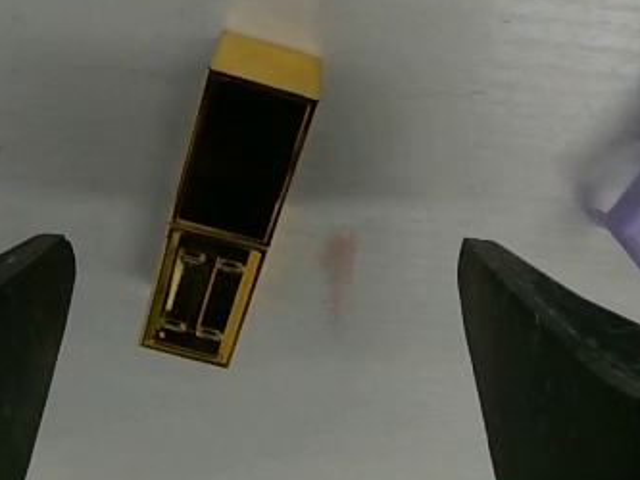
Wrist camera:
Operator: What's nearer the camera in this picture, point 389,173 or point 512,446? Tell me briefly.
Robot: Measured from the camera, the closer of point 389,173 and point 512,446 is point 512,446.
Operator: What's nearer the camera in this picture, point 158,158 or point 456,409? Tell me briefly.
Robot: Measured from the camera, the closer of point 158,158 and point 456,409 is point 158,158.
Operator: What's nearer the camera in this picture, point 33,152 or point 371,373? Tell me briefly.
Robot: Measured from the camera, the closer of point 33,152 and point 371,373 is point 33,152.
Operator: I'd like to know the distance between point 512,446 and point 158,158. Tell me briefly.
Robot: Measured in 3D, the distance from point 512,446 to point 158,158 is 10.4 cm.
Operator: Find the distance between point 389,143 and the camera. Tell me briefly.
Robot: Looking through the camera, point 389,143 is about 17.5 cm away.
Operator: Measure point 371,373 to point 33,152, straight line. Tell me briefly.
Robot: As the crow flies, point 371,373 to point 33,152 is 10.8 cm.
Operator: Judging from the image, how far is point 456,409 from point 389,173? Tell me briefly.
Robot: Going straight from point 456,409 to point 389,173 covers 8.0 cm.
